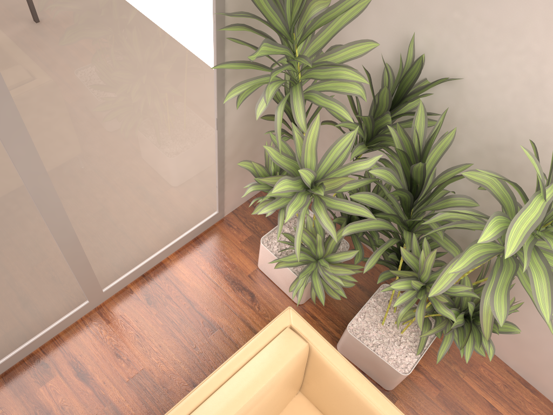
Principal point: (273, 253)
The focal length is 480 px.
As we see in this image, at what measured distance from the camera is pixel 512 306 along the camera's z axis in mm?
1892

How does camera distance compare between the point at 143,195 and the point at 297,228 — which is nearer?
the point at 297,228

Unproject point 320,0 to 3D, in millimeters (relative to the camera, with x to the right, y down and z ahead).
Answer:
(154, -815, 1536)

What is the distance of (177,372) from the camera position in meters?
2.81

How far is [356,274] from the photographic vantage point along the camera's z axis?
10.7 ft

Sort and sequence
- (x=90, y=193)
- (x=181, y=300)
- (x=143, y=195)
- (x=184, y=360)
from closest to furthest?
(x=90, y=193) < (x=143, y=195) < (x=184, y=360) < (x=181, y=300)

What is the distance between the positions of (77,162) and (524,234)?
1.75m

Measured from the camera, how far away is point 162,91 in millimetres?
2151

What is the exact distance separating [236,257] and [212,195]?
46cm

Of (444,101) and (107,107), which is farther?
(444,101)

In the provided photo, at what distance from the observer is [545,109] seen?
1.94m

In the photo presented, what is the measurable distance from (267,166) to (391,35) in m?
0.85

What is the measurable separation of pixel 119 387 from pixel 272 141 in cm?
168

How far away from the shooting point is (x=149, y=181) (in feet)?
8.26

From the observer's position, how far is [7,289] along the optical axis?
7.47 ft

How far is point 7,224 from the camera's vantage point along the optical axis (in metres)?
2.01

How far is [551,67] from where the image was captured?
5.99 feet

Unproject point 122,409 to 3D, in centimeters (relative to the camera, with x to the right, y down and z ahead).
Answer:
(-84, 87, 267)

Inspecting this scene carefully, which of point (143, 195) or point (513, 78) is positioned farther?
point (143, 195)

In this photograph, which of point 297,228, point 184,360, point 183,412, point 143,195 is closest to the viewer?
point 183,412

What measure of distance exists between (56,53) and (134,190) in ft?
2.92

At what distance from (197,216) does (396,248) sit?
1.31m

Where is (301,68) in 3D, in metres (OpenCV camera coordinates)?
(0.12, -0.77, 1.99)
